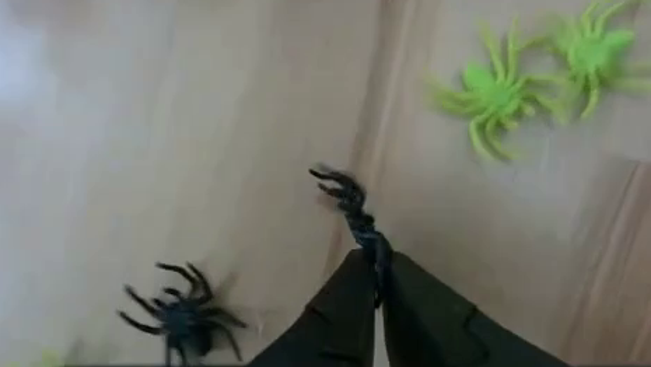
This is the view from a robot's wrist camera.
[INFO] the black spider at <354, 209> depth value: 4.5 in
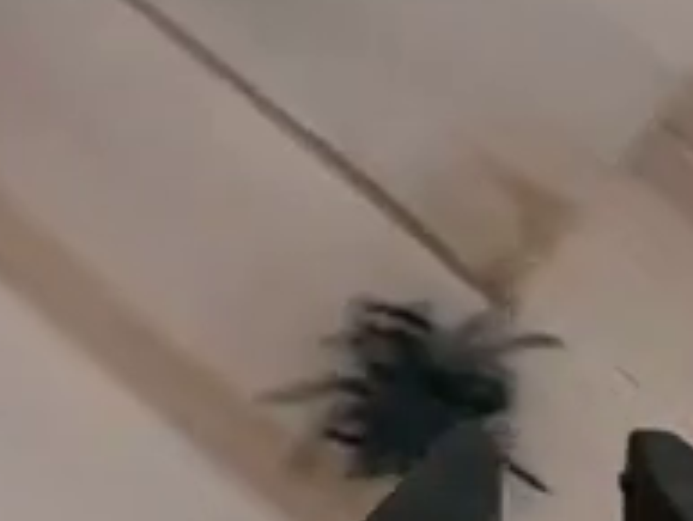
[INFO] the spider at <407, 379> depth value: 6.3 in
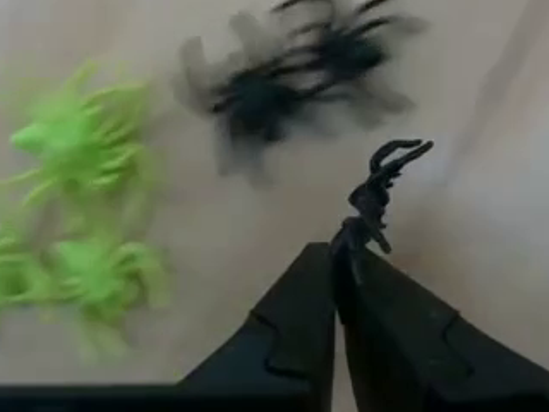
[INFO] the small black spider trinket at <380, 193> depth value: 4.5 in
